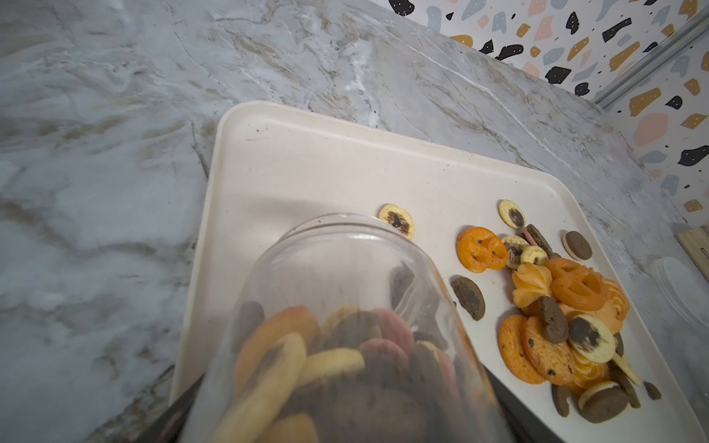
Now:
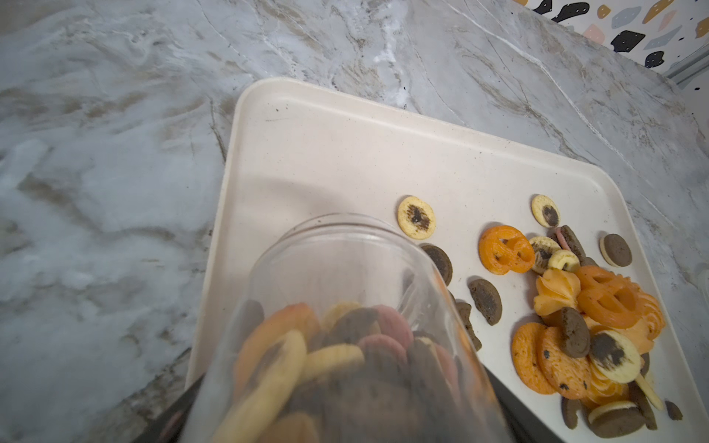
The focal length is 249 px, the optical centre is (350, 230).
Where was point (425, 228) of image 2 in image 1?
[406, 232]
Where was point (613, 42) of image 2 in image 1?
[546, 76]
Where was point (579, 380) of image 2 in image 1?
[564, 365]
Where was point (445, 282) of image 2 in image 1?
hidden
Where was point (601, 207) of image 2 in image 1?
[559, 209]
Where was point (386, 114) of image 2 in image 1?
[361, 133]
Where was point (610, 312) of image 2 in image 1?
[581, 296]
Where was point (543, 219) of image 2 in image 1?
[510, 221]
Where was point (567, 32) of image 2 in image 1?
[509, 67]
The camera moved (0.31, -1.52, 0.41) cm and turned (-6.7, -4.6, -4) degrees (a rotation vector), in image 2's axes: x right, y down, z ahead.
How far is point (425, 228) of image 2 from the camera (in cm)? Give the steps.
Match in image 1: (406, 232)
Lens distortion: small
Corrected for the turn = (406, 232) rotated by (6.7, 4.6, 4) degrees = (429, 207)
Shift in y = 207 - 228 = -21 px
Pixels from centre = 207 - 230 = -23 px
Depth = (focal length × move down - pixels from centre × move ahead) / shift = (249 × (-1.52) - (-23) × 0.41) / (-21) = (-378.48 - (-9.43)) / (-21) = -369.05 / (-21) = 17.6 cm
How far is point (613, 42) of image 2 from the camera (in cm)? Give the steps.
Match in image 1: (546, 76)
Lens distortion: small, but non-square pixels can throw off triangulation
Depth ≈ 46.1 cm
